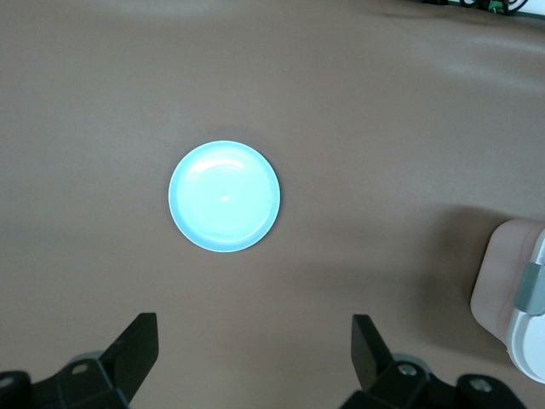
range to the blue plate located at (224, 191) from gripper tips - 41.3 cm.
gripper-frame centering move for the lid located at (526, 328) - 33.8 cm right, 11.7 cm down.
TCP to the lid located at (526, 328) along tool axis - 25.4 cm.
